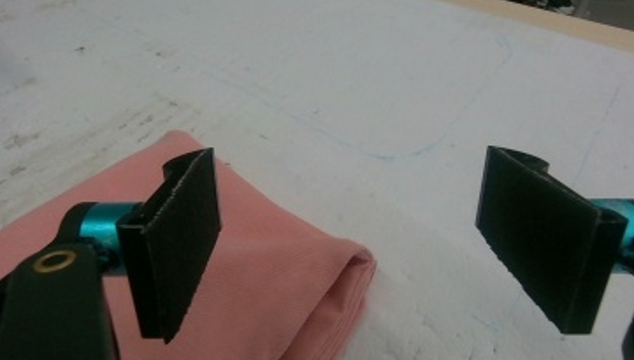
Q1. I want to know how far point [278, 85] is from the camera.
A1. approx. 27.1 centimeters

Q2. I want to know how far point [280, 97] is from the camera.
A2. approx. 26.2 centimeters

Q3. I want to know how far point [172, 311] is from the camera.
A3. approx. 7.6 centimeters

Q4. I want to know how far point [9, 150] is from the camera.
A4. approx. 23.8 centimeters

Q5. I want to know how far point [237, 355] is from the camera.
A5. approx. 14.0 centimeters

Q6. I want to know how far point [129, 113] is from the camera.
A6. approx. 25.8 centimeters

